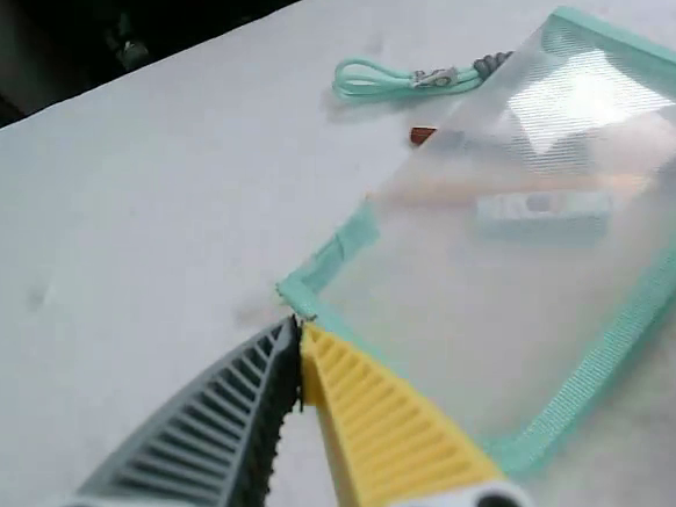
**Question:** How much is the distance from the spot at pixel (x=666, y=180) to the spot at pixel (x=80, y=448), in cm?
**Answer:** 31.9 cm

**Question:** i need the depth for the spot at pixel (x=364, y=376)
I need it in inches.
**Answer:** 4.4 in

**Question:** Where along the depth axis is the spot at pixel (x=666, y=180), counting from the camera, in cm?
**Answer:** 26.6 cm

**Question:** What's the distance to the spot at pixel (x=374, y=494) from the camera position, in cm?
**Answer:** 8.2 cm

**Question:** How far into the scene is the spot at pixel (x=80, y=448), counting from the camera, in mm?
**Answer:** 256 mm

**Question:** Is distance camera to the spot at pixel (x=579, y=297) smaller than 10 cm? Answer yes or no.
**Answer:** No

